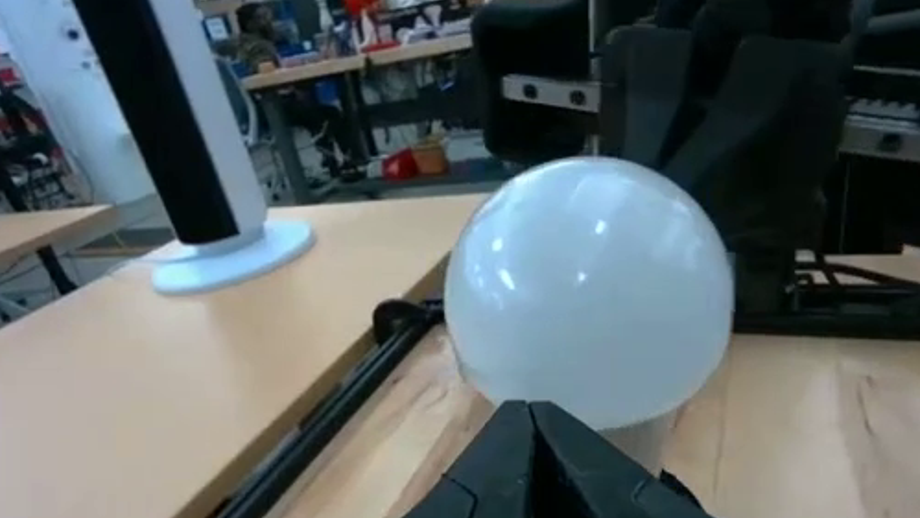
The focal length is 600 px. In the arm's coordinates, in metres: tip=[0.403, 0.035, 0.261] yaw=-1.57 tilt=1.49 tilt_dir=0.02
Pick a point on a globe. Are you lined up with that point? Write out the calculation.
Globe: pixel (590, 288)
Where the gripper would land if lowered vertically: below the image
Error right in the image ~ 0.016 m
Error up in the image ~ 0.020 m
Image right, in the arm's axes = (cos(yaw), sin(yaw)) = (cos(-1.57), sin(-1.57)) = (0.001, -1.000)
Image up, in the arm's axes = (-sin(yaw), cos(yaw)) = (1.000, 0.001)
Move = error right * image right + error up * image up = 0.016 * (0.001, -1.000) + 0.020 * (1.000, 0.001) = (0.020, -0.016) m
Goal = tip + move = (0.403, 0.035) + (0.020, -0.016) = (0.423, 0.019) m
Length of the move = sqrt(0.020**2 + (-0.016)**2) = 0.026 m
Lined up (within 0.02 m)? 0.026 >= 0.02, so no
